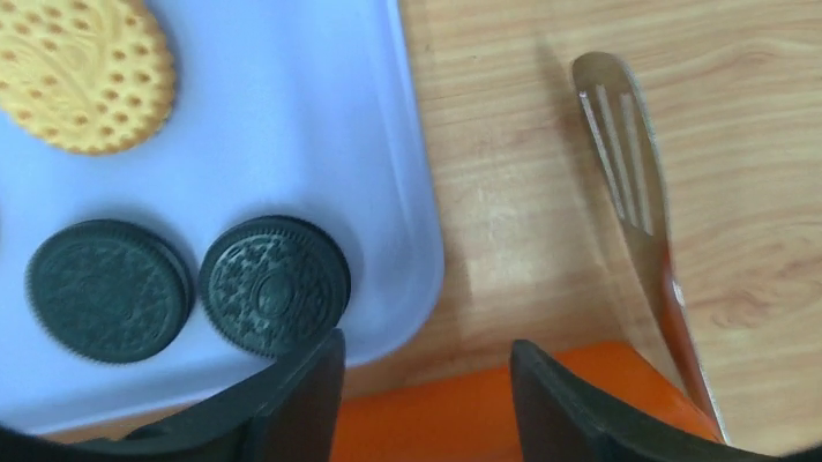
Operator: Which edge of the image, right or left, is the gripper closer to than the golden cookie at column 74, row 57 is? Answer in JSON.
Robot: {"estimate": "right"}
Operator: From the wrist camera's view, which side of the golden cookie faces toward the gripper: right or left? Answer in JSON.
Robot: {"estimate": "right"}
